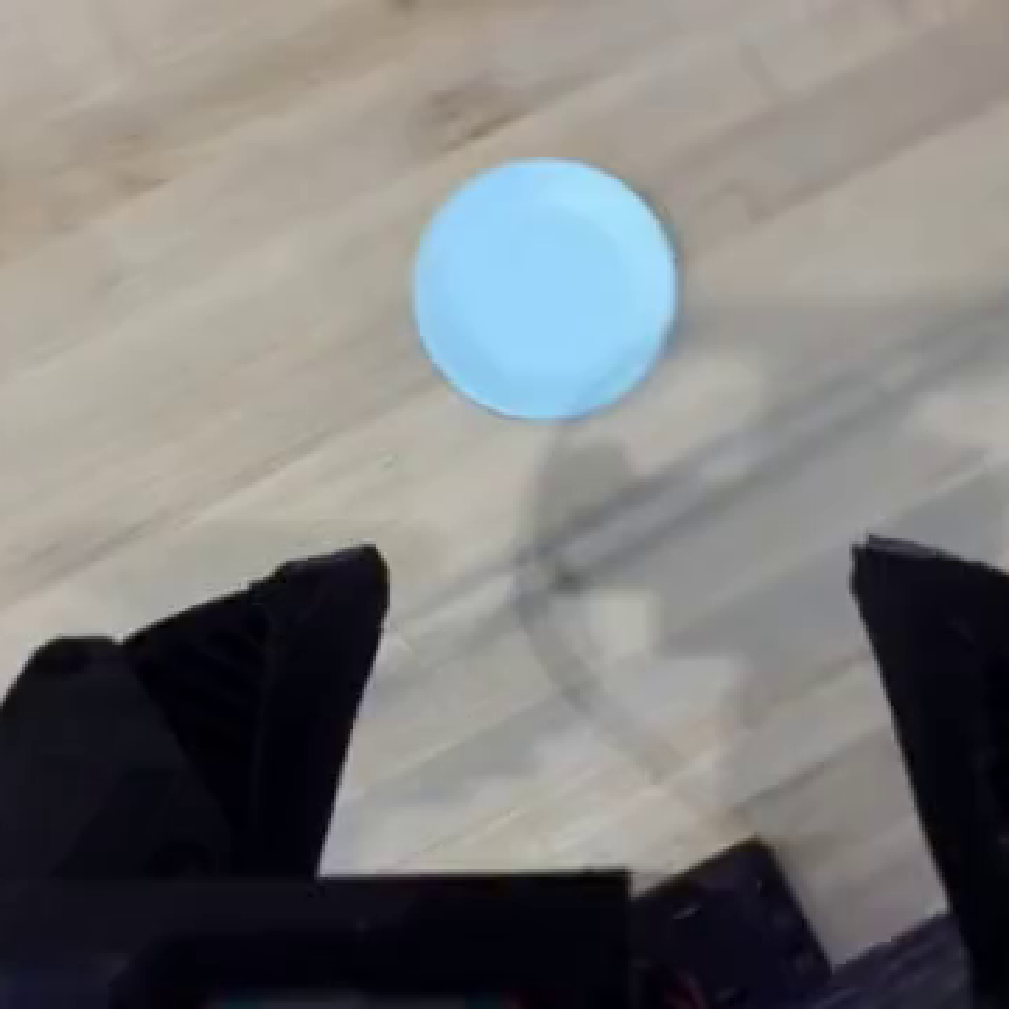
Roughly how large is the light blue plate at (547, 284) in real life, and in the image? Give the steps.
Physical size ~ 11.5 cm
Edge pixels: (413, 290), (676, 290)
Apparent size = 676 - 413 = 263 px
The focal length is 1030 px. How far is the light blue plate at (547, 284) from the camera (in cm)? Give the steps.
Distance = focal length * physical size / apparent size = 1030 * 11.5 / 263 = 45.0 cm
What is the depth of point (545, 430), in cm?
45.6
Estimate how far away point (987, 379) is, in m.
0.457
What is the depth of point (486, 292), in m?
0.451
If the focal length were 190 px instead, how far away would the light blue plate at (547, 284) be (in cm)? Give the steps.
Distance = focal length * physical size / apparent size = 190 * 11.5 / 263 = 8.3 cm
